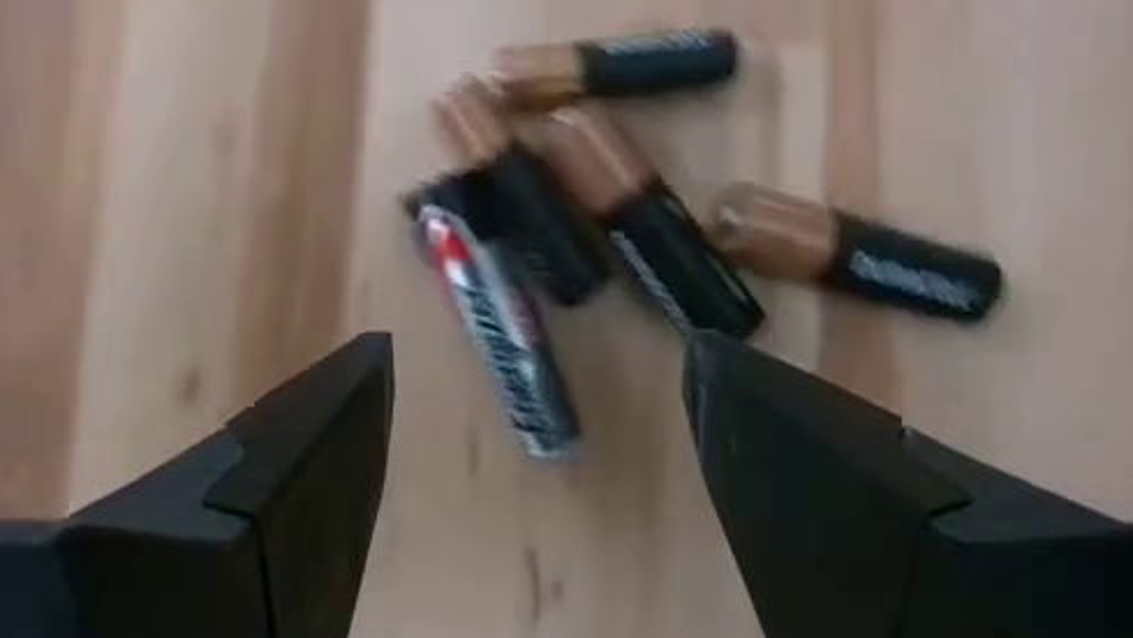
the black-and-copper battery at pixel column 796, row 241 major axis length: 52 millimetres
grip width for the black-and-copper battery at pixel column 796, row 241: 13 millimetres
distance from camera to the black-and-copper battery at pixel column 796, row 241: 132 millimetres
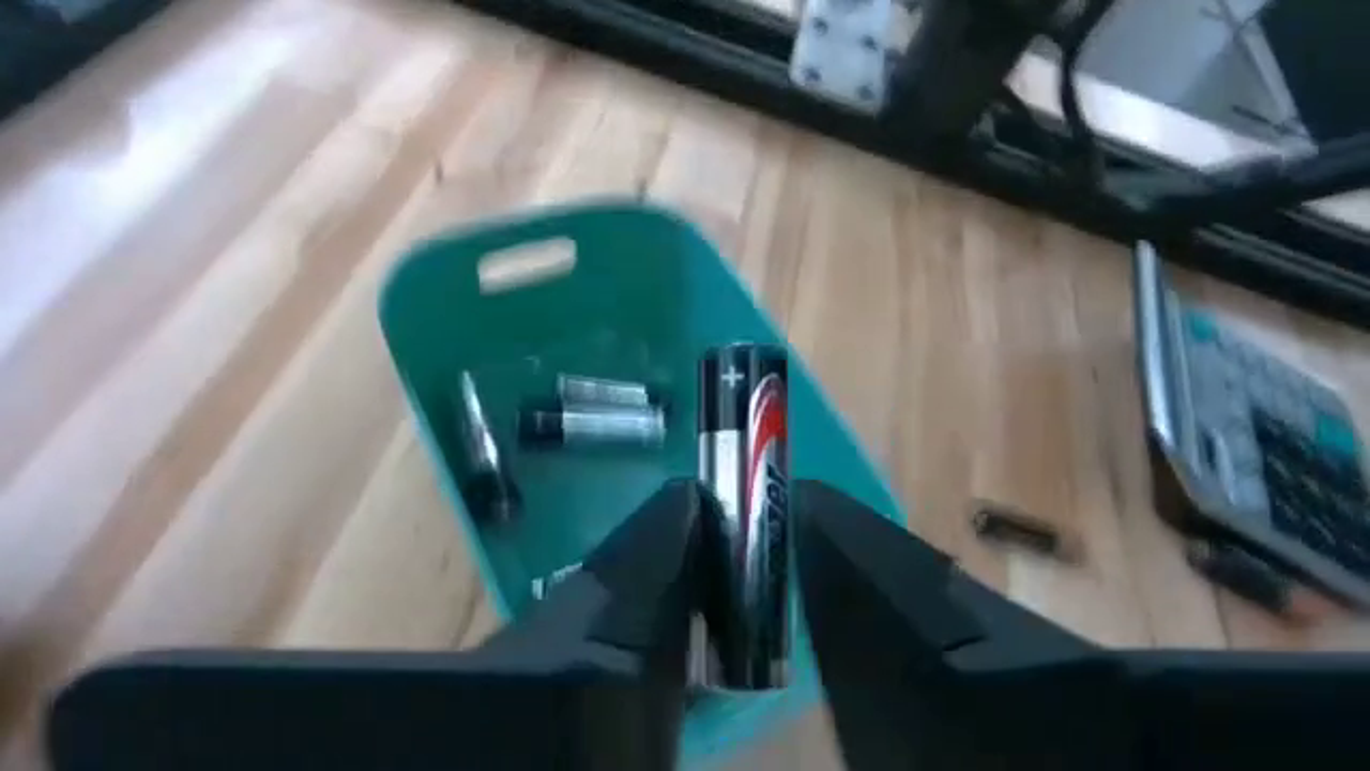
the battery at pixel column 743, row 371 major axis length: 48 millimetres
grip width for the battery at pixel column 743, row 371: 11 millimetres
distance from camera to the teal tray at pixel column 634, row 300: 248 millimetres
